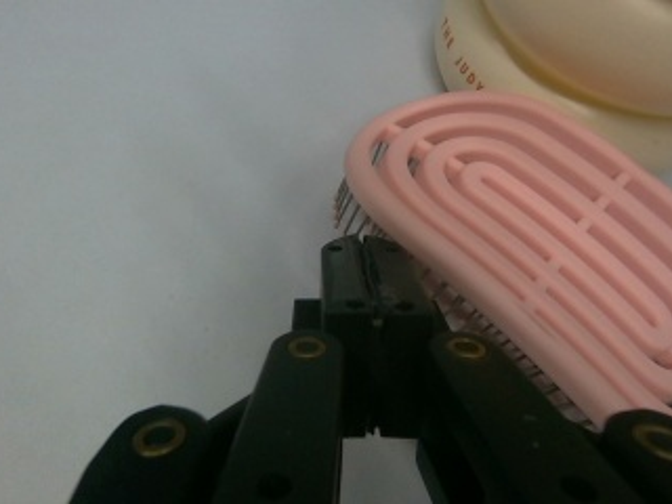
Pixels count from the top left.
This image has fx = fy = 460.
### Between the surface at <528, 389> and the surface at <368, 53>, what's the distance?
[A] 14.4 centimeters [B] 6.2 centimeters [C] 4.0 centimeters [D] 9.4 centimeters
A

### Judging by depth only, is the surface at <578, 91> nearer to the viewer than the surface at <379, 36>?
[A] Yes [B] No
A

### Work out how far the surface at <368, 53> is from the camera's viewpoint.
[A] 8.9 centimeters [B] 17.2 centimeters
B

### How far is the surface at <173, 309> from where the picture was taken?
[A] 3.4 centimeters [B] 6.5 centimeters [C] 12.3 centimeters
C

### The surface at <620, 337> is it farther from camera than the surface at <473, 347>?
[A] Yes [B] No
A

